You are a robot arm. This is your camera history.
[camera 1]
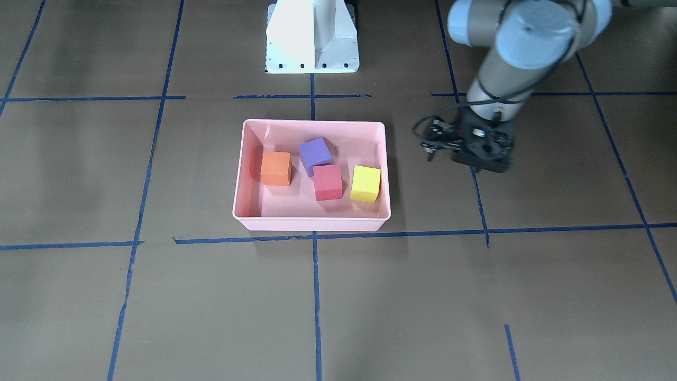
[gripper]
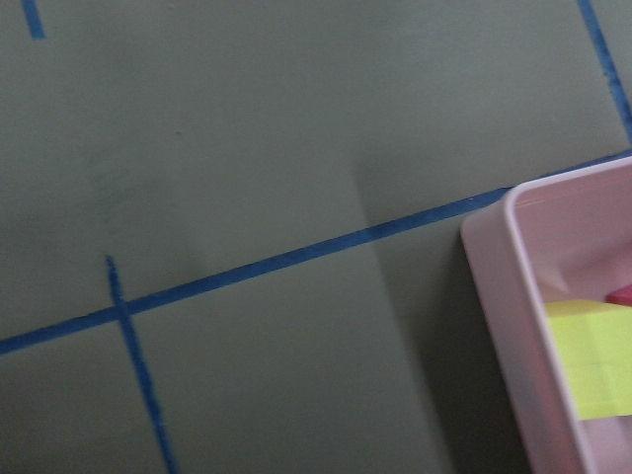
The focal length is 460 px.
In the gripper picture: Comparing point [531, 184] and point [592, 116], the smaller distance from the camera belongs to point [531, 184].
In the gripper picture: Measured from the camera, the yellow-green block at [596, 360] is 30.2 cm away.
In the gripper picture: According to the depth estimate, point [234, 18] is 34.0 cm from the camera.
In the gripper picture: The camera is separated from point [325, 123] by 33.8 cm.
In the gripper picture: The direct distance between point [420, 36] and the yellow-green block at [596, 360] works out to 25.9 cm.
